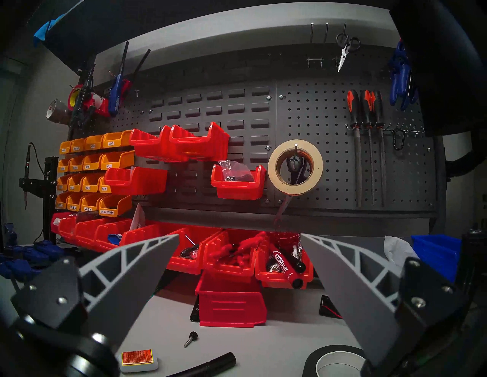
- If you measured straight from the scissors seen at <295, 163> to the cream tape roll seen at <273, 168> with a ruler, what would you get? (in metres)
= 0.080
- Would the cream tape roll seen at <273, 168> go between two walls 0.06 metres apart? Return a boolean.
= False
